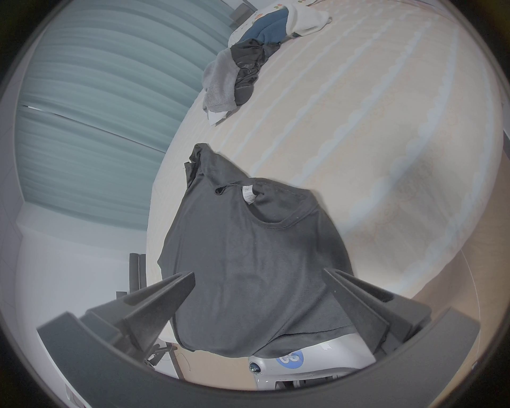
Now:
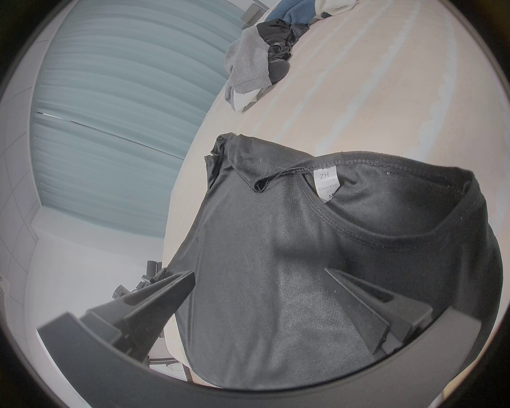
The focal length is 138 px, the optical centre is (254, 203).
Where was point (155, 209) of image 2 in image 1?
[136, 202]
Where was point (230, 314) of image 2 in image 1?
[201, 276]
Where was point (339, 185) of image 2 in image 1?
[255, 195]
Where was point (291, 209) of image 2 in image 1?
[234, 206]
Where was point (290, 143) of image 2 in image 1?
[239, 163]
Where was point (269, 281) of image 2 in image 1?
[222, 249]
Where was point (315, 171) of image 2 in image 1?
[243, 187]
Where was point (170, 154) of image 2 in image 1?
[151, 147]
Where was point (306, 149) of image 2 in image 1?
[246, 169]
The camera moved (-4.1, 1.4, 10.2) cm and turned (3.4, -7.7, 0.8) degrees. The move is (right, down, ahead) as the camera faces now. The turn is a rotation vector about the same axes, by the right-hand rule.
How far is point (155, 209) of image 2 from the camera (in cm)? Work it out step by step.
In image 1: (136, 202)
Lens distortion: too large to triangulate
Depth ~ 186.9 cm
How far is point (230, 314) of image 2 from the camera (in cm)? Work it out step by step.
In image 1: (201, 276)
Lens distortion: too large to triangulate
Depth ~ 16.7 cm
